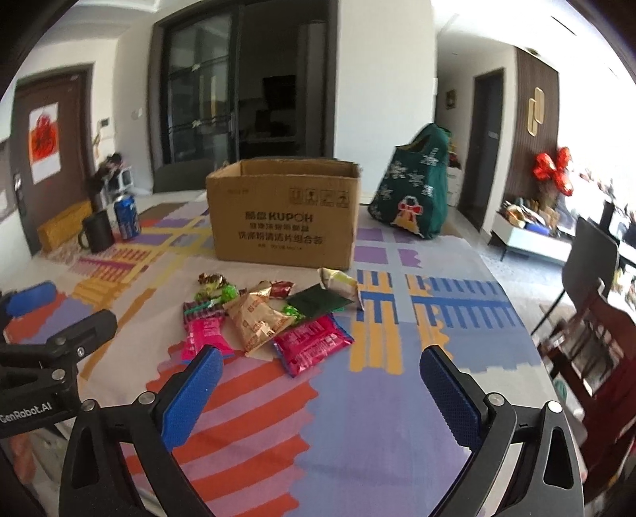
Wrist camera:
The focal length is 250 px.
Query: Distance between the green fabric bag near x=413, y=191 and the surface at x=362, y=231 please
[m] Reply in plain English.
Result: I'd say 0.142 meters.
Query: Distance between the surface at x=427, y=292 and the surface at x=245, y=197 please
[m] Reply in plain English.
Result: I'd say 0.309 meters.
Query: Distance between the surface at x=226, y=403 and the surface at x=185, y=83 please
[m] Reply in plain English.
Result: I'd say 2.216 meters.
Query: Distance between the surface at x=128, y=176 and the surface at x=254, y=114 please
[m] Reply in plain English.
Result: I'd say 2.356 meters.
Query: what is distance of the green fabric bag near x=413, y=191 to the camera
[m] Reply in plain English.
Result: 0.464 meters from the camera.
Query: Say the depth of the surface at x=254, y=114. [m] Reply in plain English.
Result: The surface at x=254, y=114 sits about 3.159 meters away.
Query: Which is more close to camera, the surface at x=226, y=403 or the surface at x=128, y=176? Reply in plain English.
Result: Should be the surface at x=226, y=403.
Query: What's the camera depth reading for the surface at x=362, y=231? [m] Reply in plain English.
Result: Roughly 0.523 meters.
